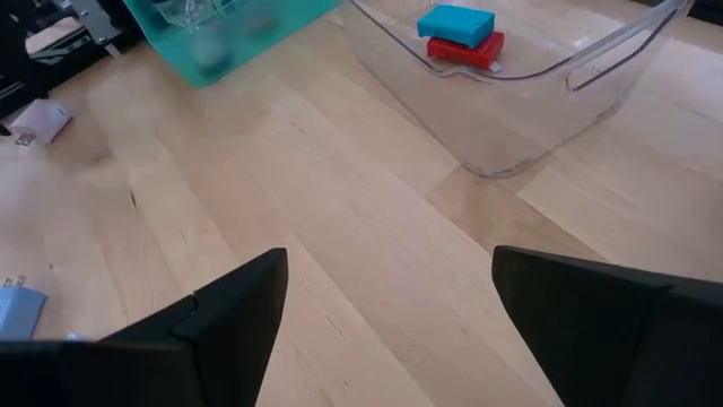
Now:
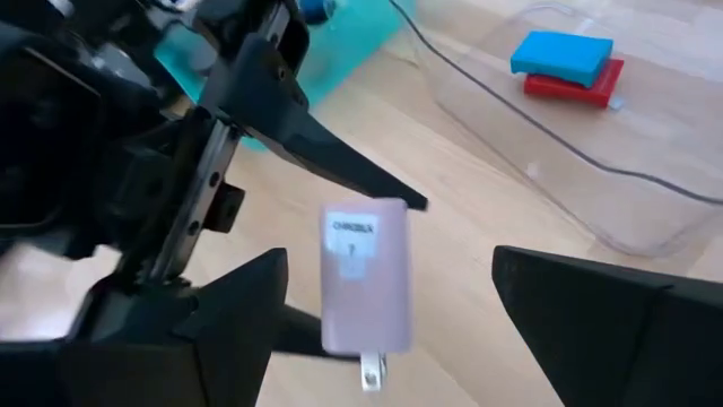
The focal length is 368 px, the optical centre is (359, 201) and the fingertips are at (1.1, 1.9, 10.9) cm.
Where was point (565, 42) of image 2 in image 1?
[459, 11]
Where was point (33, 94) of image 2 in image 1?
out of view
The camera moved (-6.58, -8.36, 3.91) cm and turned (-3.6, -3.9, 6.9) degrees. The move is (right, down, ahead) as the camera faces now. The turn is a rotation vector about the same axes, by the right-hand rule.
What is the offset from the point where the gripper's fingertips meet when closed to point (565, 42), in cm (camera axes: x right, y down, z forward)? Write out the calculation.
In image 1: (459, 11)
Lens distortion: small
With the camera's turn undone = (459, 11) rotated by (3.6, 3.9, -6.9) degrees = (464, -36)
Parallax in x = 464 - 565 = -101 px
Pixels from centre = 464 - 359 = 105 px
Depth = (focal length * move right - pixels from centre * move ahead) / parallax = (368 * (-6.58) - 105 * 3.91) / (-101) = (-2421.44 - 410.55) / (-101) = -2831.99 / (-101) = 28.0 cm
Right of the camera: about 15.8 cm
Down from the camera: about -12.2 cm
From the fingertips = (right, down, depth) - fingertips = (15.8, -12.2, 28.0) - (1.1, 1.9, 10.9) = (14.7, -14.1, 17.1) cm
Between the fingers? no
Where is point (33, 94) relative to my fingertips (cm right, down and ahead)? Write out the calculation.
In image 1: out of view, so can't triangulate
Depth: about 9.5 cm
Right of the camera = (x - centre x) * depth / focal length = (33 - 359) * 9.5 / 368 = -8.4 cm
Down from the camera = (y - centre y) * depth / focal length = (94 - 201) * 9.5 / 368 = -2.8 cm
From the fingertips = (right, down, depth) - fingertips = (-8.4, -2.8, 9.5) - (1.1, 1.9, 10.9) = (-9.5, -4.7, -1.4) cm
Between the fingers? no
